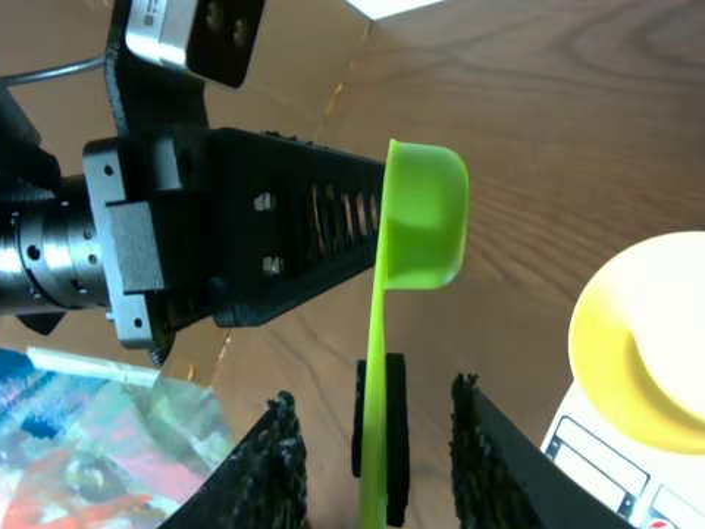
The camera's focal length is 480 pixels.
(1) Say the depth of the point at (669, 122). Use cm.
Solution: Close to 37.3 cm.
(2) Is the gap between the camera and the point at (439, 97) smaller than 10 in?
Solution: No
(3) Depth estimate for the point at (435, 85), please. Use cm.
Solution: Roughly 67.0 cm from the viewpoint.
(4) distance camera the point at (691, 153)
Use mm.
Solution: 352 mm.
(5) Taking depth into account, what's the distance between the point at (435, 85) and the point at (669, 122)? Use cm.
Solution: 35.5 cm
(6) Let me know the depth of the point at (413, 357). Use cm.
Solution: Approximately 52.9 cm.
